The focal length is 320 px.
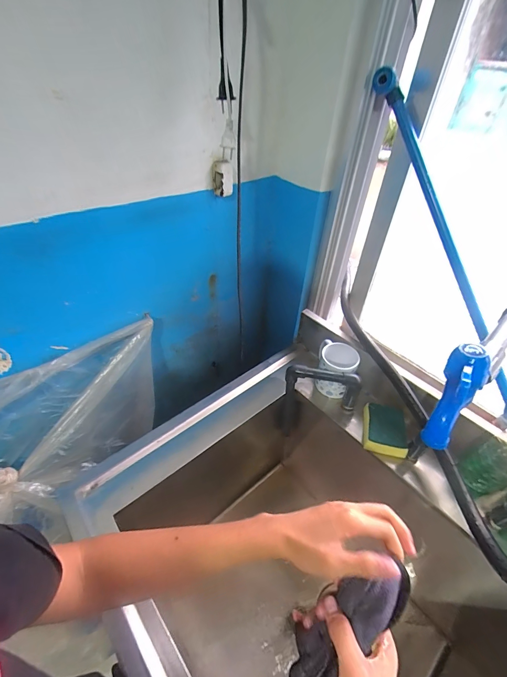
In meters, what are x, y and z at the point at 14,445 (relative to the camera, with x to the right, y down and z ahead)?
(-0.478, 0.214, 0.633)

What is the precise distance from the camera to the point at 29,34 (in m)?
0.183

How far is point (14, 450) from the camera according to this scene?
63.8 cm

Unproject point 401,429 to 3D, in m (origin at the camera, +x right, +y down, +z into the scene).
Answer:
(0.279, 0.172, 0.597)

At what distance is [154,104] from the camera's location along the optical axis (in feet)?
1.265

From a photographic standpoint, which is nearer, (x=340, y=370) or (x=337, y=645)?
(x=337, y=645)

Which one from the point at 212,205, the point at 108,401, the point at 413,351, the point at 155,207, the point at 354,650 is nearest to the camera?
the point at 354,650

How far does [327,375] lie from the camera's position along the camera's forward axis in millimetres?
627

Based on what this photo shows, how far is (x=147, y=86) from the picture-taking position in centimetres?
34.9

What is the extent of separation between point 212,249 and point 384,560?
0.559 meters

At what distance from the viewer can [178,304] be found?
68.5 cm

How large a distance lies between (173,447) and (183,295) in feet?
1.017

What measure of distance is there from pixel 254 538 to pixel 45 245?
0.473 m

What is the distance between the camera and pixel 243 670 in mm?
624

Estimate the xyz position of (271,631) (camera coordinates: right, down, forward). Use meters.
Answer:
(0.036, 0.598, 0.646)

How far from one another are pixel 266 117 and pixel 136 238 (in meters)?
0.359

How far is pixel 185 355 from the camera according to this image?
2.527 ft

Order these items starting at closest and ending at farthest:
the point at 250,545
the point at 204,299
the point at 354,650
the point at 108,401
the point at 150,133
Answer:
the point at 354,650 < the point at 250,545 < the point at 150,133 < the point at 108,401 < the point at 204,299

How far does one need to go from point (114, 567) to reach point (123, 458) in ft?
0.822

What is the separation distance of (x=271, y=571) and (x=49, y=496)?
19.09 inches

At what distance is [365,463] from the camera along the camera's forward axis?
33.57 inches

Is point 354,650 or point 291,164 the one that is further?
point 291,164
